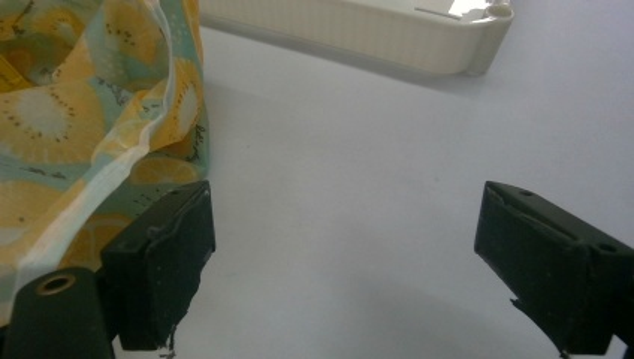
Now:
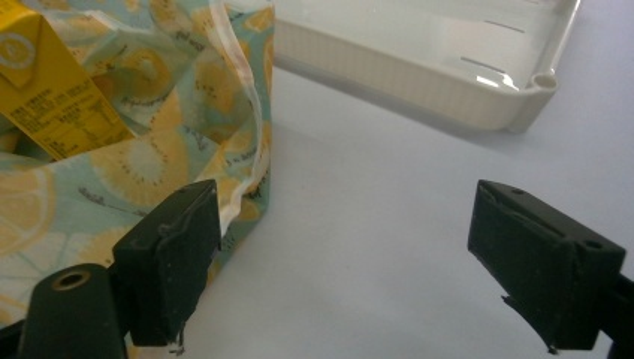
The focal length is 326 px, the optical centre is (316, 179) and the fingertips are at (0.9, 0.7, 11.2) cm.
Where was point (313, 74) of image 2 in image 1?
[257, 33]
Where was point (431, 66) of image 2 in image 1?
[379, 5]
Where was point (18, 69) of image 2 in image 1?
out of view
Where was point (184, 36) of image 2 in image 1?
out of view
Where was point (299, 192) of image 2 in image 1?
[244, 151]
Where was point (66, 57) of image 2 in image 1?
out of view
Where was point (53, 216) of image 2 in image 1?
out of view
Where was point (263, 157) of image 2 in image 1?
[187, 99]
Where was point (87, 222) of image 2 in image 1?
out of view
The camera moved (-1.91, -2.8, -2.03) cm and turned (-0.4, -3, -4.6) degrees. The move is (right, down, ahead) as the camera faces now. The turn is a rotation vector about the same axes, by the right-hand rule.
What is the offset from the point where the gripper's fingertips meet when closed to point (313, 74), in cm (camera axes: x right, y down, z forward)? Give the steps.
Match in image 1: (257, 33)
Lens distortion: small
Corrected for the turn = (257, 33) rotated by (0.4, 3, 4.6) degrees = (286, 28)
Parallax in y = 28 - 74 = -46 px
Pixels from centre = 28 - 179 = -151 px
Depth = (focal length * move down - pixels from centre * move ahead) / parallax = (326 * (-2.8) - (-151) * (-2.03)) / (-46) = (-912.8 - 306.53) / (-46) = -1219.33 / (-46) = 26.5 cm
Right of the camera = (x - centre x) * depth / focal length = (313 - 316) * 26.5 / 326 = -0.2 cm
Down from the camera = (y - centre y) * depth / focal length = (74 - 179) * 26.5 / 326 = -8.5 cm
Offset = (right, down, depth) - fingertips = (-0.2, -8.5, 26.5) - (0.9, 0.7, 11.2) = (-1.1, -9.2, 15.3) cm
Between the fingers? no
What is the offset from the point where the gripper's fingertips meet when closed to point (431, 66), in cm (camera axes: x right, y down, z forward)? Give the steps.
Match in image 1: (379, 5)
Lens distortion: small
Corrected for the turn = (379, 5) rotated by (0.4, 3, 4.6) degrees = (411, 6)
Parallax in y = 6 - 66 = -60 px
Pixels from centre = 6 - 179 = -173 px
Depth = (focal length * move down - pixels from centre * move ahead) / parallax = (326 * (-2.8) - (-173) * (-2.03)) / (-60) = (-912.8 - 351.19) / (-60) = -1263.99 / (-60) = 21.1 cm
Right of the camera = (x - centre x) * depth / focal length = (431 - 316) * 21.1 / 326 = 7.4 cm
Down from the camera = (y - centre y) * depth / focal length = (66 - 179) * 21.1 / 326 = -7.3 cm
Offset = (right, down, depth) - fingertips = (7.4, -7.3, 21.1) - (0.9, 0.7, 11.2) = (6.5, -8.0, 9.9) cm
Between the fingers? no
